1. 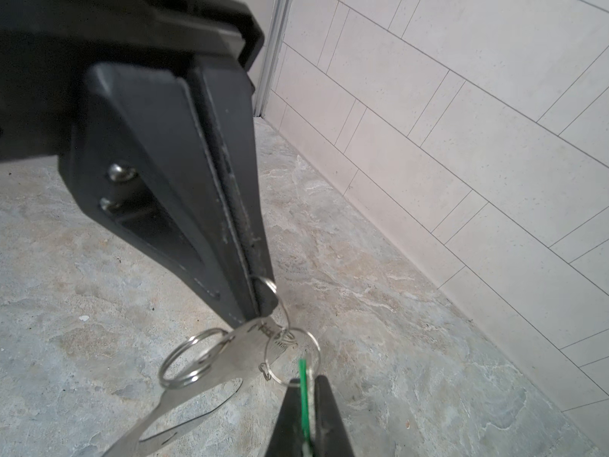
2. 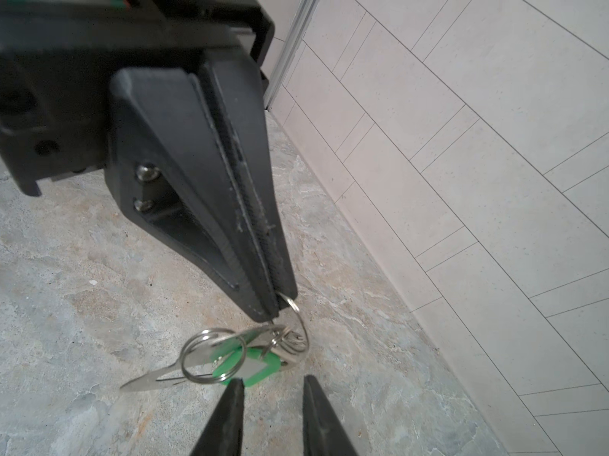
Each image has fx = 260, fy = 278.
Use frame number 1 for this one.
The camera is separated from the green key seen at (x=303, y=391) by 8 cm.
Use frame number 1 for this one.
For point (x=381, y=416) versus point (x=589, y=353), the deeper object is point (x=589, y=353).
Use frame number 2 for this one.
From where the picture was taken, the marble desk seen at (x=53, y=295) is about 27 cm away.
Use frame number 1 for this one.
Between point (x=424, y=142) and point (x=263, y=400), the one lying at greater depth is point (x=424, y=142).
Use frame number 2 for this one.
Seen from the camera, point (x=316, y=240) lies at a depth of 60 cm.
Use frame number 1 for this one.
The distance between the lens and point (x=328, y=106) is 72 cm.
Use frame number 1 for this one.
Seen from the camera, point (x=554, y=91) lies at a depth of 43 cm.
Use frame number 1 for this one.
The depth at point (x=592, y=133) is 41 cm.
